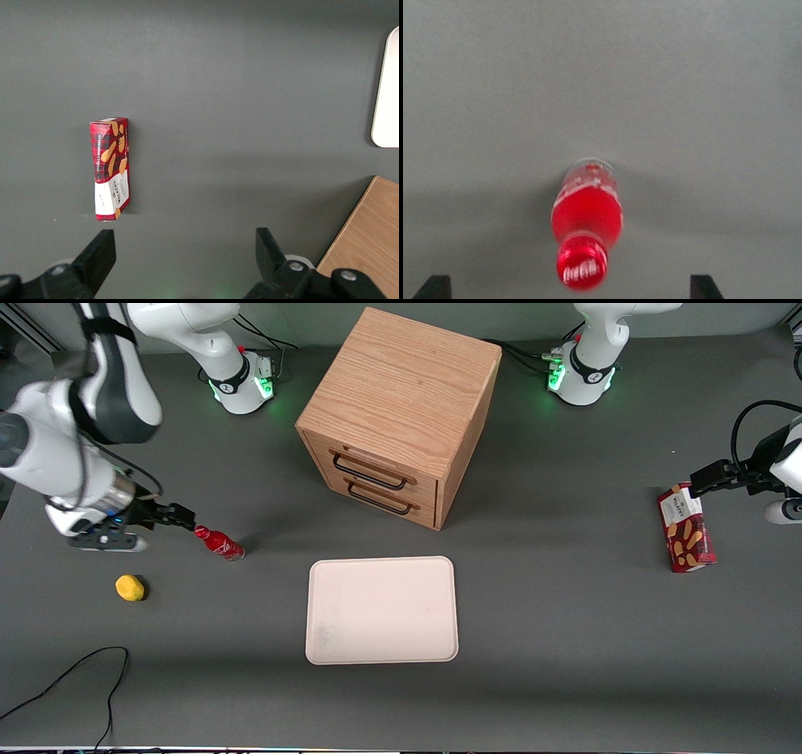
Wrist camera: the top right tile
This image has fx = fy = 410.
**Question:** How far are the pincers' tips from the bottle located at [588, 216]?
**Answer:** 4.4 inches

